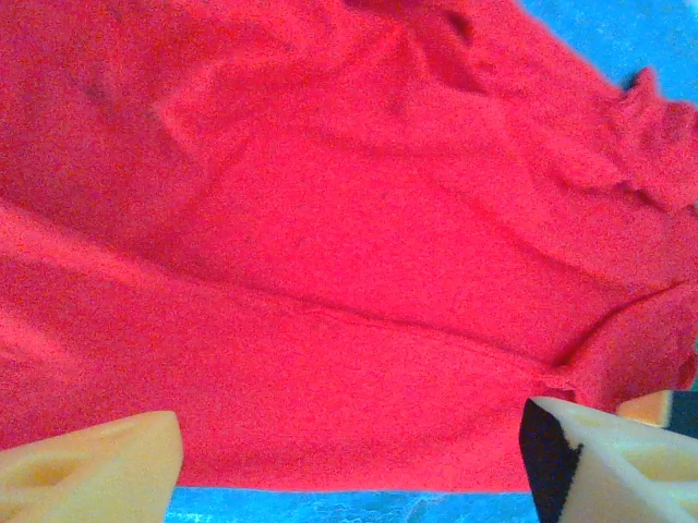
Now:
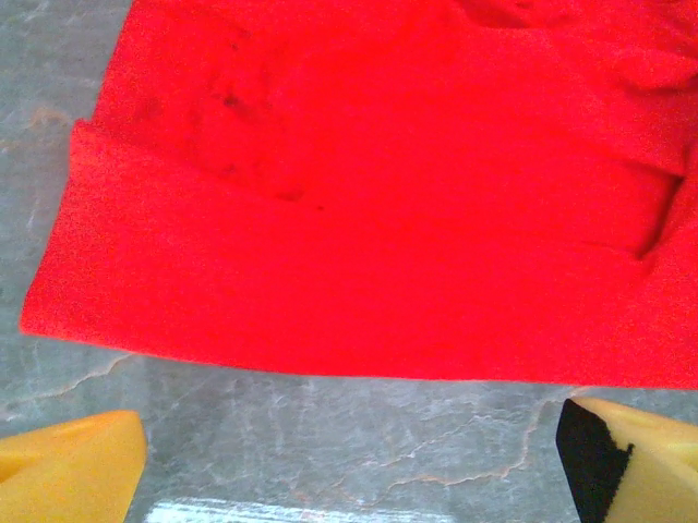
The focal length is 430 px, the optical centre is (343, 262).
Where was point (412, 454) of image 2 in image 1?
out of view
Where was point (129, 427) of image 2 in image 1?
on the gripper
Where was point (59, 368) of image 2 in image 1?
out of view
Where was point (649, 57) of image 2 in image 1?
[586, 157]
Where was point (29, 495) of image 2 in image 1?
on the gripper
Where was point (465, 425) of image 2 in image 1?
out of view
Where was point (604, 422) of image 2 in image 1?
on the gripper
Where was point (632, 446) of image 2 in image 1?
on the gripper
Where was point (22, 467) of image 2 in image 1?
on the gripper
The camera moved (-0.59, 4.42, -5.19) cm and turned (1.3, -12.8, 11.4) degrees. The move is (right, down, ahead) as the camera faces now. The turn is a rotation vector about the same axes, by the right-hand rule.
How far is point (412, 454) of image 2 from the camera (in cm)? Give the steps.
In image 1: out of view, so can't triangulate
Estimated depth ≈ 25.7 cm
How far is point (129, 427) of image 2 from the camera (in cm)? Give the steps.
In image 1: it moves with the camera, so can't triangulate
Estimated depth ≈ 8.9 cm
